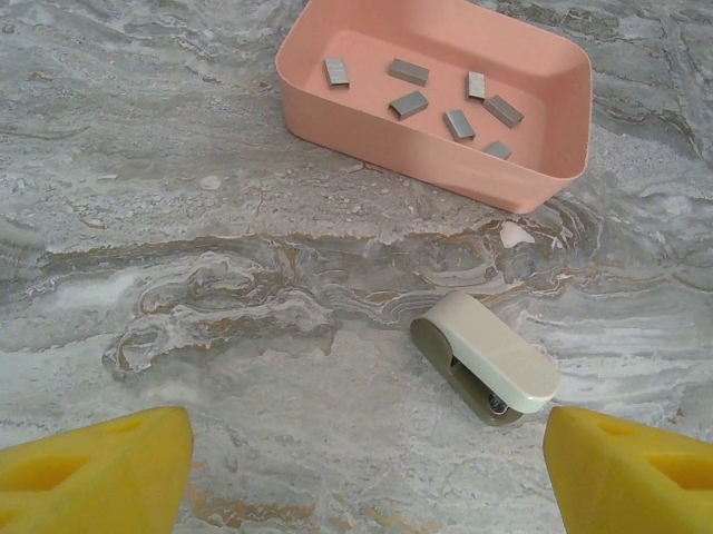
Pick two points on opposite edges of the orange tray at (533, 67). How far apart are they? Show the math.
True span ≈ 18.3 cm
Edge pixels: (287, 35), (589, 142)
Apparent span = sqrt((589 - 287)^2 + (142 - 35)^2) = 320 px
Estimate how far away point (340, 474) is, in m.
0.19
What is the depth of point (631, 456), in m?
0.07
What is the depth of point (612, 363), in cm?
23.5
